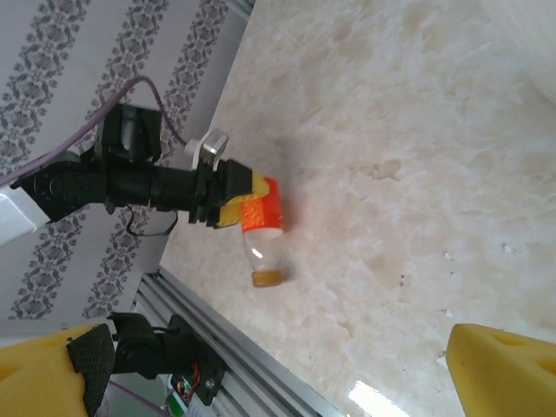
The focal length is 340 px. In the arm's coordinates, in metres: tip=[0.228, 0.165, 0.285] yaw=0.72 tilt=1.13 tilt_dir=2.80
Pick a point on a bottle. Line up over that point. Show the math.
Bottle: at (261, 213)
Where the gripper would land: (530, 366)
Offset right in the image ≈ -0.241 m
Offset up in the image ≈ 0.197 m
Image right, in the arm's axes = (cos(yaw), sin(yaw)) = (cos(0.72), sin(0.72)) = (0.752, 0.659)
Image up, in the arm's axes = (-sin(yaw), cos(yaw)) = (-0.659, 0.752)
Move = offset right × image right + offset up × image up = -0.241 × (0.752, 0.659) + 0.197 × (-0.659, 0.752) = (-0.311, -0.011) m
Target = tip + move = (0.228, 0.165) + (-0.311, -0.011) = (-0.083, 0.154) m
Length of the move = √((-0.311)² + (-0.011)²) = 0.311 m
Lined up before the move (within 0.02 m)? 0.311 ≥ 0.02, so no
